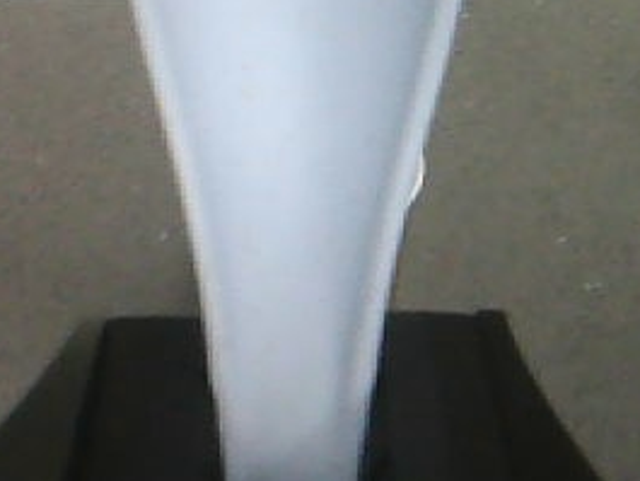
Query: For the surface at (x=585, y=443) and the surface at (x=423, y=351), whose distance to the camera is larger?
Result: surface at (x=585, y=443)
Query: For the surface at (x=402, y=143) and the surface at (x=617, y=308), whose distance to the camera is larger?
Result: surface at (x=617, y=308)
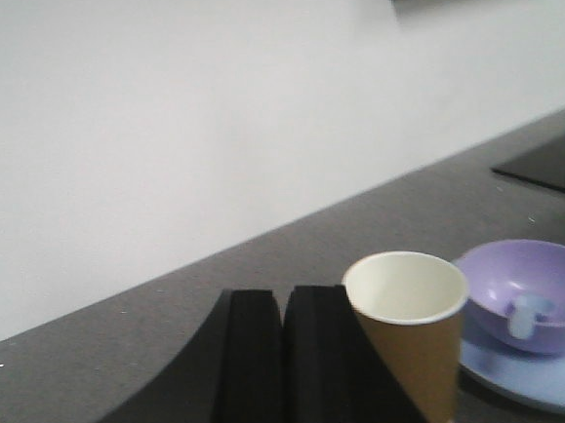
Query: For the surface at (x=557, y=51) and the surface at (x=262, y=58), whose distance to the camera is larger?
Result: surface at (x=557, y=51)
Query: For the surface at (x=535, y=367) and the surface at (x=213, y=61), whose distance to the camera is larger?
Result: surface at (x=213, y=61)
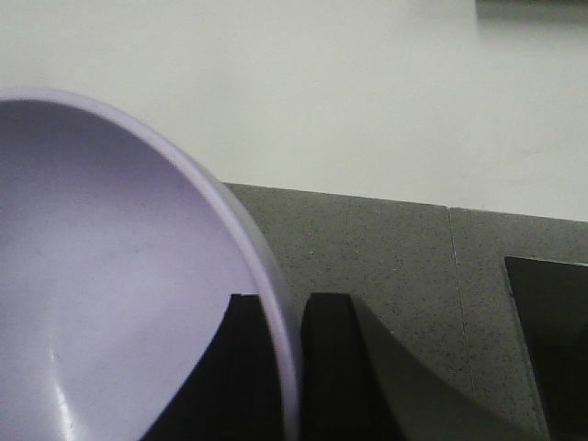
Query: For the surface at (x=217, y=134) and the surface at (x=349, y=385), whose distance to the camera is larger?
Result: surface at (x=217, y=134)
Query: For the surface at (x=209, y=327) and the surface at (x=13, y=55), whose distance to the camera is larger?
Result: surface at (x=13, y=55)
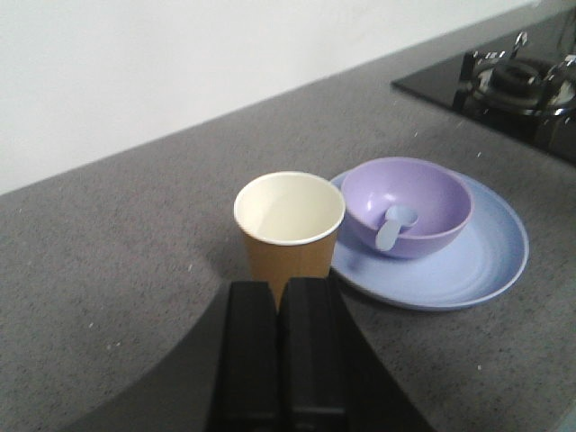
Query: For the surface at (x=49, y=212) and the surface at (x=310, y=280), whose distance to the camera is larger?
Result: surface at (x=49, y=212)
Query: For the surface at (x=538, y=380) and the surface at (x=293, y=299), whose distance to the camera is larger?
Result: surface at (x=538, y=380)
